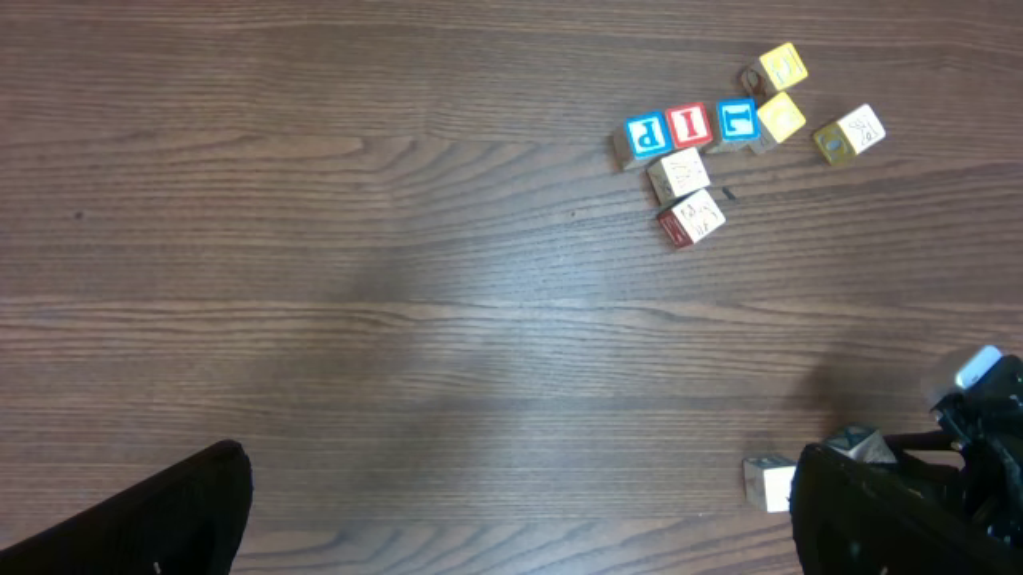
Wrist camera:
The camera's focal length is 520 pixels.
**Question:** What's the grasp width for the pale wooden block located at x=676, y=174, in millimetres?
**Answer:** 37

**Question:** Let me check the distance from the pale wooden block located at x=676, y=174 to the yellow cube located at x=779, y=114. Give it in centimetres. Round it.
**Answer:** 9

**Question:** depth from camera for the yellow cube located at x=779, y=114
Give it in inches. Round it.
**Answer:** 15

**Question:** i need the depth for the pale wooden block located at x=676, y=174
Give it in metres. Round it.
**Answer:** 0.38

